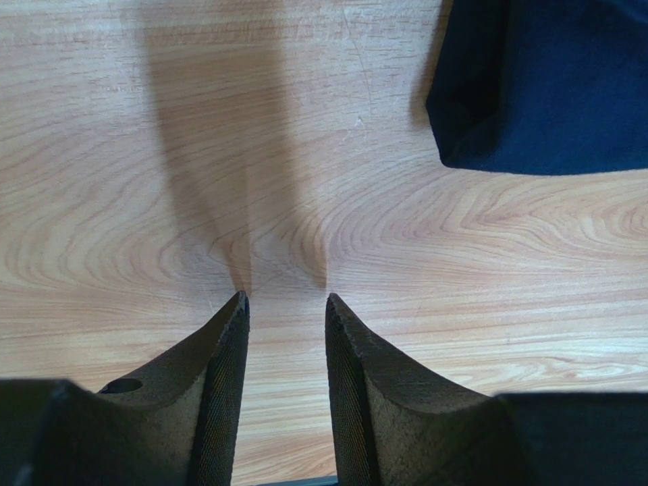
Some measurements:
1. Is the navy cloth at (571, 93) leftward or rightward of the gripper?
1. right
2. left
1
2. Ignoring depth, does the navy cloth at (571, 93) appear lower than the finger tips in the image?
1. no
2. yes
1
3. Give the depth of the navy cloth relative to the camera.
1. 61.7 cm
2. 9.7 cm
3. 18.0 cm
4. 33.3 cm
2
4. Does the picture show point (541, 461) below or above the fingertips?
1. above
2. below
2
